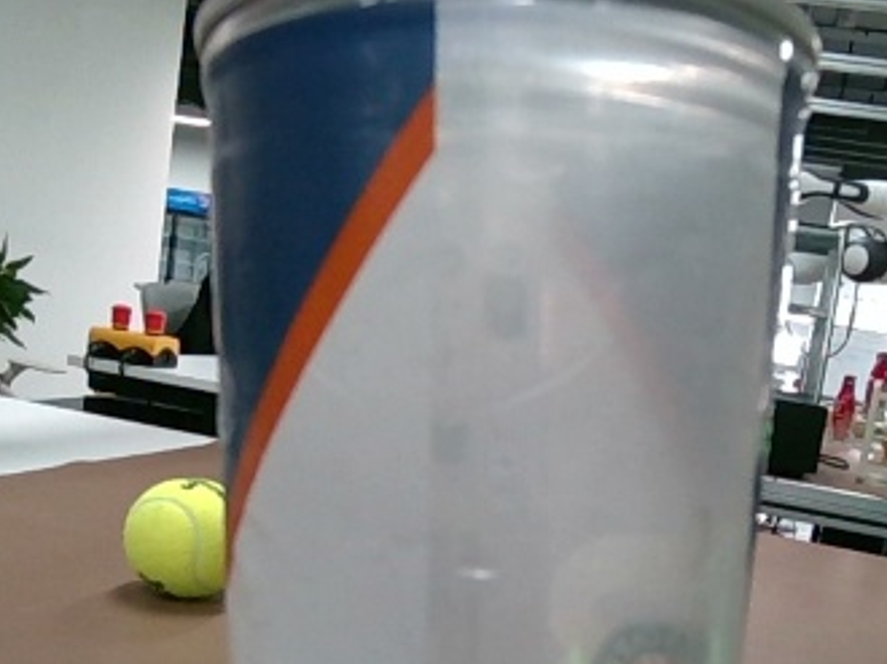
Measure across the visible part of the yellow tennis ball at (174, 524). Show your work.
Real span ≈ 6.3 cm
Edge pixels: (174, 479), (174, 595)
Span in the image = 595 − 479 = 116 px
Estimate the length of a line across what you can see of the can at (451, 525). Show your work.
Real span ≈ 5.4 cm
Edge pixels: (229, 525), (751, 525)
Span in the image = 751 − 229 = 522 px
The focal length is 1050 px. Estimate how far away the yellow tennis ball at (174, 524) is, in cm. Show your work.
Distance = focal length × real span / span in the image = 1050 × 6.3 / 116 = 57.0 cm
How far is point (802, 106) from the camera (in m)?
0.105
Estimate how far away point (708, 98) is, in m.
0.096
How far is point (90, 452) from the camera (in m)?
0.975
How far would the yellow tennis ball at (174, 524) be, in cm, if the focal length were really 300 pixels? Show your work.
Distance = focal length × real span / span in the image = 300 × 6.3 / 116 = 16.3 cm
